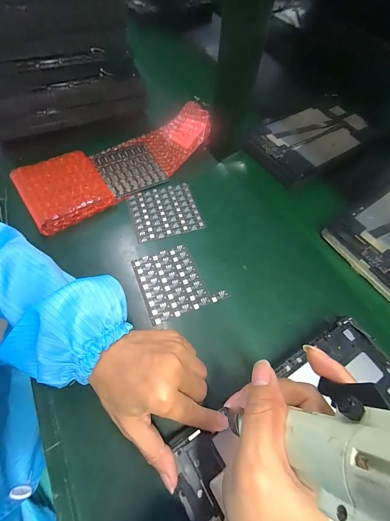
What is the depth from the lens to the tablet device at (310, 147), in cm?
47.2
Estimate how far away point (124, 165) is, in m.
0.390
